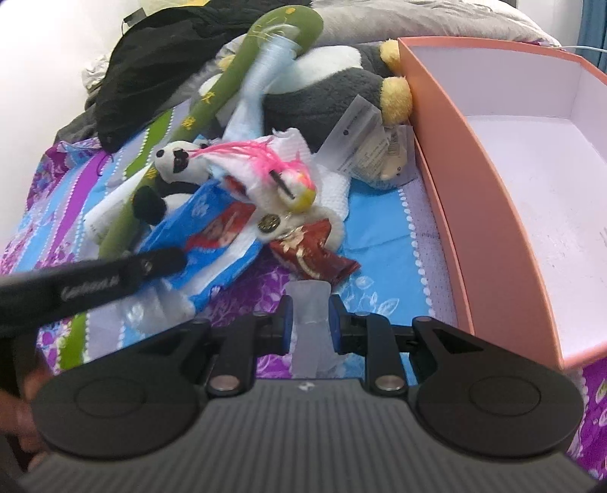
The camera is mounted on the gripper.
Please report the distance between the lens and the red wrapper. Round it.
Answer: 21 centimetres
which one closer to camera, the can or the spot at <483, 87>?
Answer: Not in view
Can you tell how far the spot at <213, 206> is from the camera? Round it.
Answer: 22 centimetres
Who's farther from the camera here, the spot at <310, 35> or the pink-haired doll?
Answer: The spot at <310, 35>
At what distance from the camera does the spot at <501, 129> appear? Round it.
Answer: 29 centimetres
